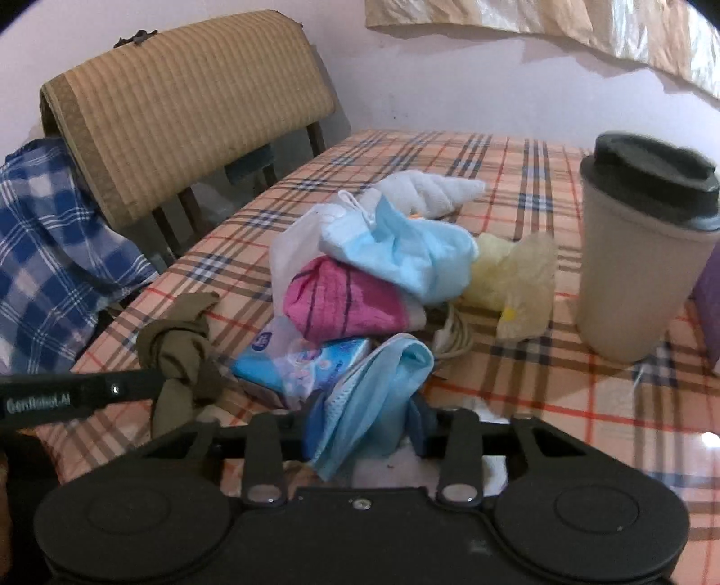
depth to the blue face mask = 11.9 cm
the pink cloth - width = 4.2 cm
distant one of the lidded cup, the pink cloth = the pink cloth
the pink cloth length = 6.3 cm
